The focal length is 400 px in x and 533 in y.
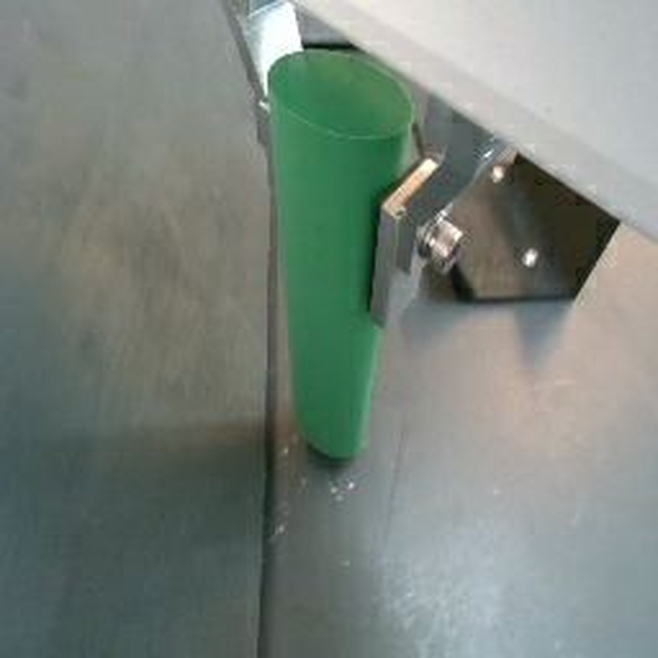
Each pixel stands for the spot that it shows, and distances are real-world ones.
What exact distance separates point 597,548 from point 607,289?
0.511ft

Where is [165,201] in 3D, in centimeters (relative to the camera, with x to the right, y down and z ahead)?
(-9.2, -5.6, 23.6)

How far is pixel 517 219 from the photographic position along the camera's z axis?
1.055 feet

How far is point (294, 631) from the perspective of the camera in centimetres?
19.2

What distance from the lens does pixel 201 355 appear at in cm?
21.4

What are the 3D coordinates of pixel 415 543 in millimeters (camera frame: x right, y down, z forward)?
(50, 86, 212)

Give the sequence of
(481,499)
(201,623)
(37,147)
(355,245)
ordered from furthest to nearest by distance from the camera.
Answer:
1. (481,499)
2. (37,147)
3. (201,623)
4. (355,245)

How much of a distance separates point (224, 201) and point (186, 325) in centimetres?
9.0

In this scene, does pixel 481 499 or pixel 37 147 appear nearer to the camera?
pixel 37 147

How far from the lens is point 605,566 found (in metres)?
0.208

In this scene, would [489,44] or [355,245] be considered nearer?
[489,44]

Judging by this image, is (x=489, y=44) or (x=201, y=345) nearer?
(x=489, y=44)

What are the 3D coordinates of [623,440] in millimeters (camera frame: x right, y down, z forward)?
(183, 51, 241)

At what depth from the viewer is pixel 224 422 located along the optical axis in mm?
209

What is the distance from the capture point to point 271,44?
0.119 metres

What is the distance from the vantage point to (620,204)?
6.4cm

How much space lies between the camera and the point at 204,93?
1.009 feet

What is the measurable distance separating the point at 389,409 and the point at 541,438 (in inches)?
3.63

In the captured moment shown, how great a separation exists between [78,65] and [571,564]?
0.338m

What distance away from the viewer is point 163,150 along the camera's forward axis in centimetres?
25.0

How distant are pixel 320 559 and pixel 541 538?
11.9 centimetres

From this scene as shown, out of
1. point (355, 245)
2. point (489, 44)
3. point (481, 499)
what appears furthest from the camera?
point (481, 499)

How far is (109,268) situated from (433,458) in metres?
0.190
